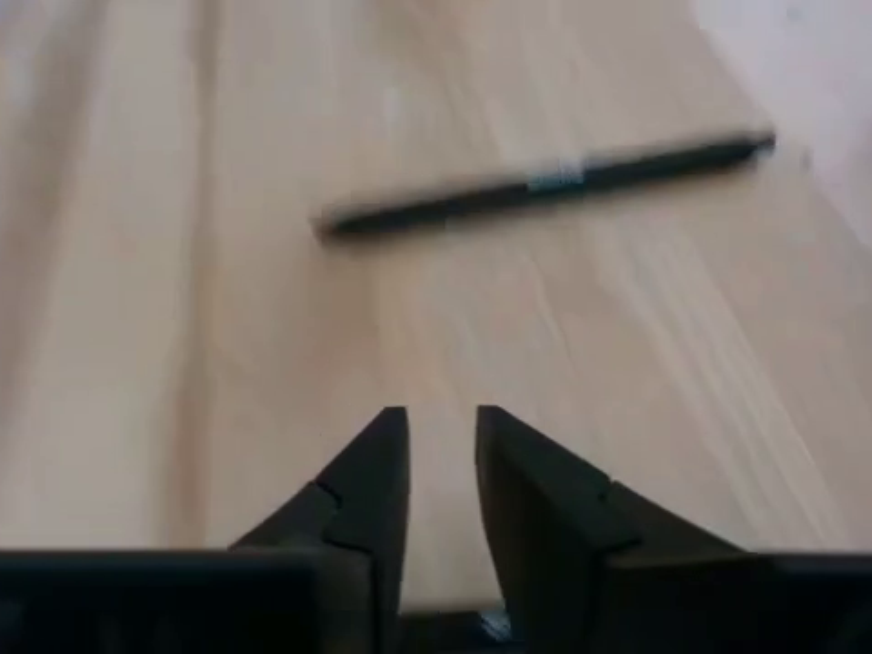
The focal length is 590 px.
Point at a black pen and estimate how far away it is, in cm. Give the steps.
Location: (616, 173)
Endpoints: (319, 230), (772, 142)
Size in pixels = √((772 − 319)² + (230 − 142)²) = 461 px
Actual size ≈ 14.5 cm
Depth = focal length × actual size / size in pixels = 590 × 14.5 / 461 = 18.6 cm
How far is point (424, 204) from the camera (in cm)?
17.6
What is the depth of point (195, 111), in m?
0.206
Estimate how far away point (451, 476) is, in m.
0.133
